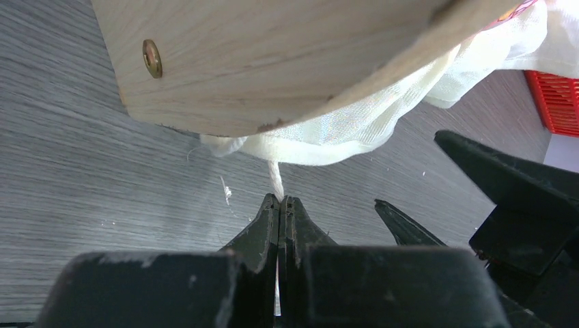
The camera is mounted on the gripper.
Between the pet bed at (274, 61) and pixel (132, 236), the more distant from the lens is pixel (132, 236).
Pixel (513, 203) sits 8 inches from the camera.
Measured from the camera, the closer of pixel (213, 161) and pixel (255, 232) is pixel (255, 232).
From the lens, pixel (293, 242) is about 3 inches away.
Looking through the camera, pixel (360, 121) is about 7 inches away.
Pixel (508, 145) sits 22 inches from the camera.
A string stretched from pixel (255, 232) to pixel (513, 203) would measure 7 inches.
